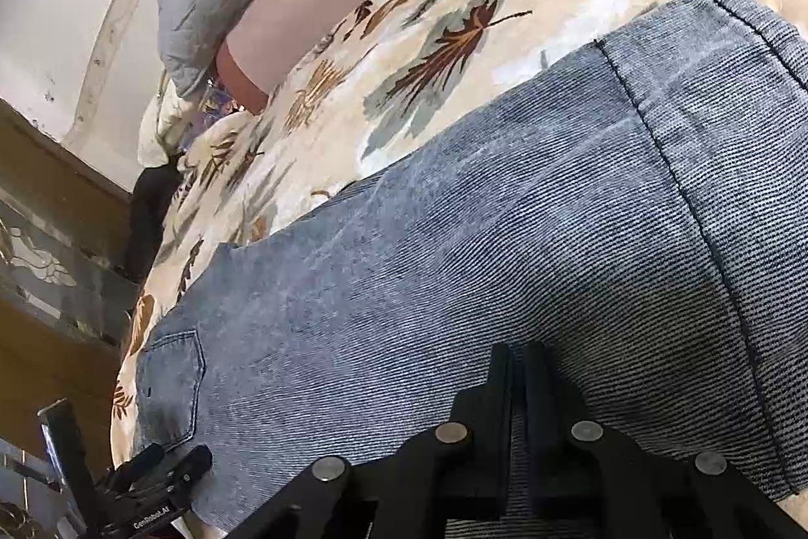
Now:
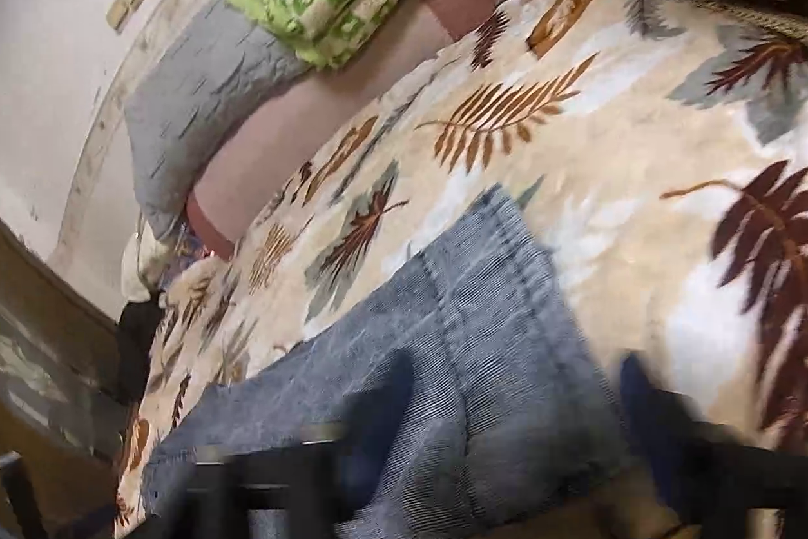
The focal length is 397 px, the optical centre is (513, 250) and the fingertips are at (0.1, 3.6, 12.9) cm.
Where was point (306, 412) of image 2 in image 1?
[365, 275]
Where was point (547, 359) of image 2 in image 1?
out of view
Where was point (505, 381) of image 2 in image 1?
[804, 226]
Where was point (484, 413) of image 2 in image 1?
[767, 278]
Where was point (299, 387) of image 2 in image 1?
[355, 238]
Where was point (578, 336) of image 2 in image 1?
out of view
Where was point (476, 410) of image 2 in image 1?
[747, 271]
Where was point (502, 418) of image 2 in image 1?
[805, 285]
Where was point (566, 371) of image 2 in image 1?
out of view
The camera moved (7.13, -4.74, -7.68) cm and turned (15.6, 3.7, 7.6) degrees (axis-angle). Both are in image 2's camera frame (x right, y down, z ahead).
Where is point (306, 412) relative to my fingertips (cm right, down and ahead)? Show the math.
In image 1: (365, 275)
Lens distortion: too large to triangulate
Depth by eye ≈ 23.4 cm
Right of the camera ≈ -14.5 cm
Down from the camera ≈ 11.4 cm
From the fingertips = (right, down, depth) - fingertips = (-14.5, 11.4, 23.4) - (0.1, 3.6, 12.9) = (-14.6, 7.8, 10.5) cm
Between the fingers? no
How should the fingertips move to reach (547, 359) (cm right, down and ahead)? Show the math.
In image 1: out of view, so can't triangulate
Depth by eye ≈ 15.4 cm
Right of the camera ≈ 1.4 cm
Down from the camera ≈ 4.4 cm
From the fingertips = (right, down, depth) - fingertips = (1.4, 4.4, 15.4) - (0.1, 3.6, 12.9) = (1.3, 0.8, 2.5) cm
Between the fingers? no
